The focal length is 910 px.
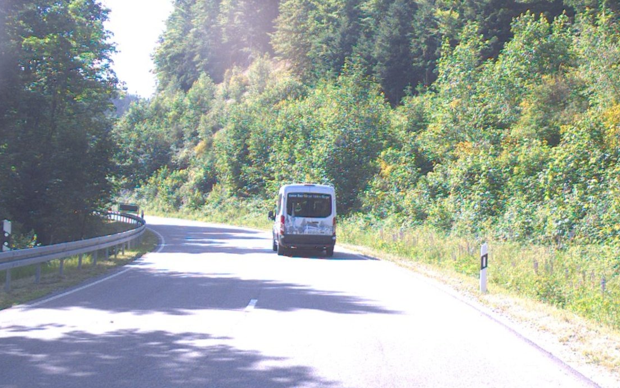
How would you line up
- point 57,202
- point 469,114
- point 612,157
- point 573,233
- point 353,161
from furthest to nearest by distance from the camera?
point 353,161
point 469,114
point 57,202
point 612,157
point 573,233

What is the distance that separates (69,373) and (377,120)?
5319 centimetres

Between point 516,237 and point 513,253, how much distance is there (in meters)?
2.72

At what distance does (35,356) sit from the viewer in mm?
10384

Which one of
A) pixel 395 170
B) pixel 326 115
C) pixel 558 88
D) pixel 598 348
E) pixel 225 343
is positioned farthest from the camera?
pixel 326 115

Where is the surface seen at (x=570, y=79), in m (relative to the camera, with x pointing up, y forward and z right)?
(4.52, 36.85, 10.74)

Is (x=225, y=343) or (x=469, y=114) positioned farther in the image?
(x=469, y=114)

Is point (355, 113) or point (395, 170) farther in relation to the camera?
point (355, 113)

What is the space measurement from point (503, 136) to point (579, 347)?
32375mm

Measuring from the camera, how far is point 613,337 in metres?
11.2

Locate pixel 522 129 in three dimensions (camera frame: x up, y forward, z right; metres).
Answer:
(2.71, 39.18, 9.28)

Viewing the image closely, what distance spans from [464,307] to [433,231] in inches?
791

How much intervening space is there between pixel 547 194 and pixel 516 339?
1691 centimetres

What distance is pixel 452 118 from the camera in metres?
47.0

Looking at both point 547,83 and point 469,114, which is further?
point 469,114

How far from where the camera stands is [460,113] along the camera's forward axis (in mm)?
46904

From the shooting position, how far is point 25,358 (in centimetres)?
1014

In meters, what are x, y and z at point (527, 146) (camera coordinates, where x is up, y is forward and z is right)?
(1.80, 35.85, 8.71)

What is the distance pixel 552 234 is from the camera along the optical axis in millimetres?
25823

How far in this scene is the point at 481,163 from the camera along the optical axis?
130 feet

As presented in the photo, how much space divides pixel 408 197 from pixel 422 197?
1.49 m

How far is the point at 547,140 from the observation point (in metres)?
34.9

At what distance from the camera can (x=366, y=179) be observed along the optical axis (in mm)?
59699
